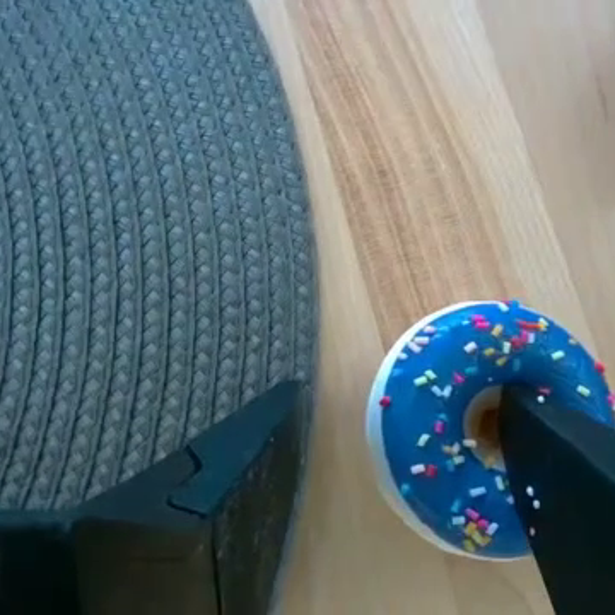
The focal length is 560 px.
Q1. Check the distance from my fingertips to the blue donut at (489,419). A rough figure will do. Reply in plain English.
A1. About 2 centimeters from the blue donut at (489,419).

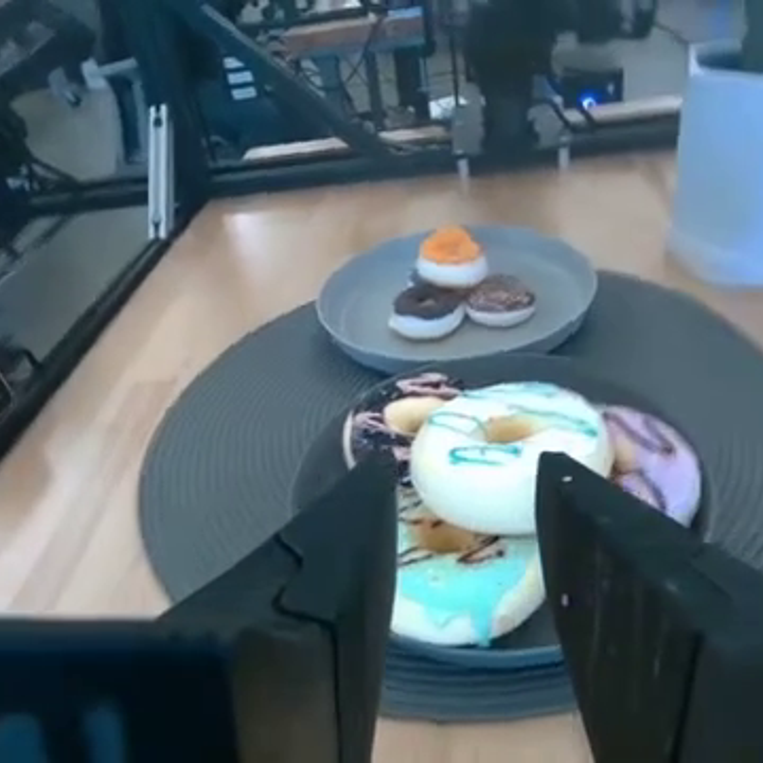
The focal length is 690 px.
Q2. Check the distance from my fingertips to the white-iced donut at (499,458). A rough figure will do. Reply in plain English.
A2. About 16 centimeters from the white-iced donut at (499,458).

